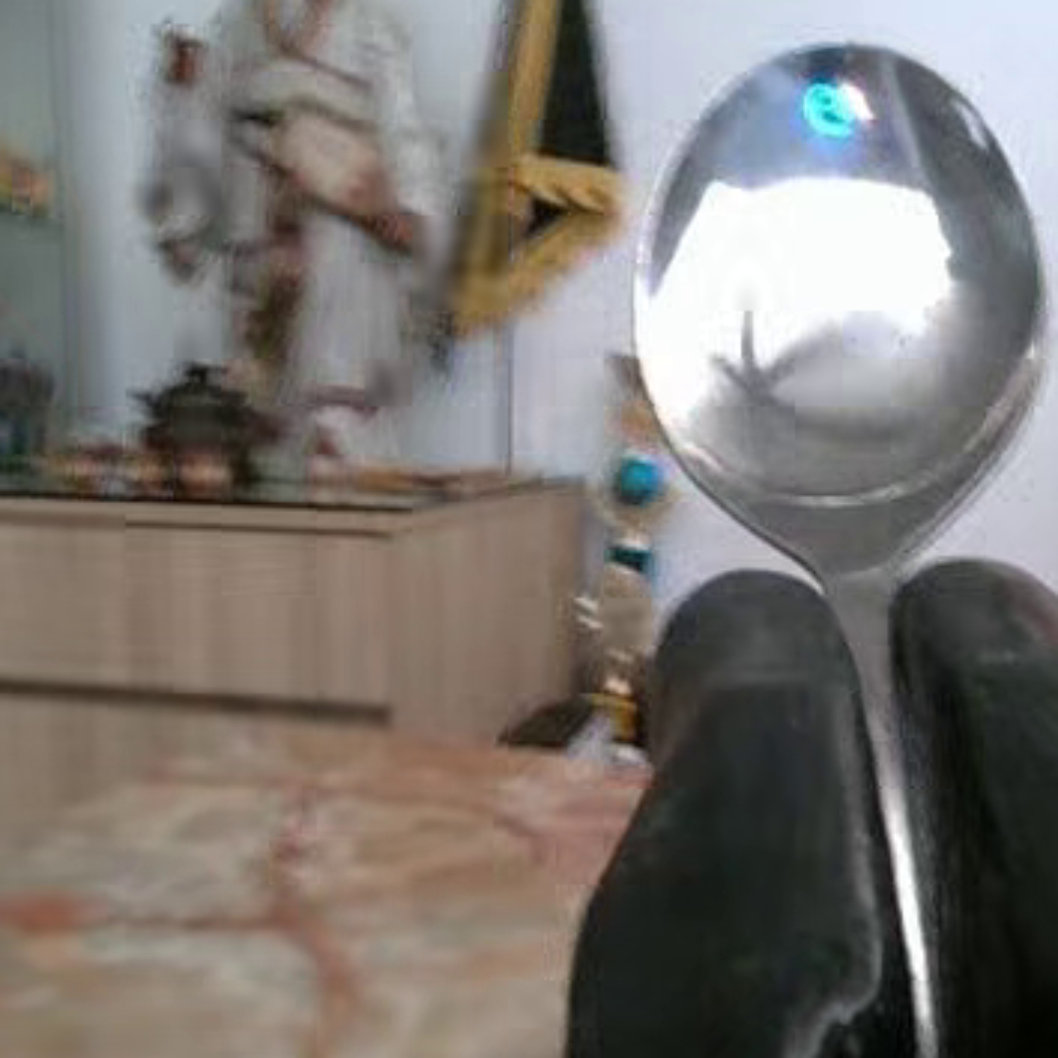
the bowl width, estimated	44 mm
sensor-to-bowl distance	116 mm
